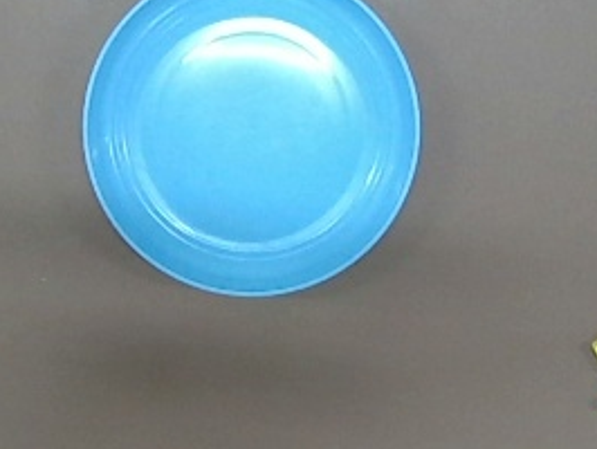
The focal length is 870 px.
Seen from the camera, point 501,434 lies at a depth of 580 millimetres.
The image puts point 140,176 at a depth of 526 millimetres.
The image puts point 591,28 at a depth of 534 millimetres.
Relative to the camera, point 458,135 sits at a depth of 542 millimetres.
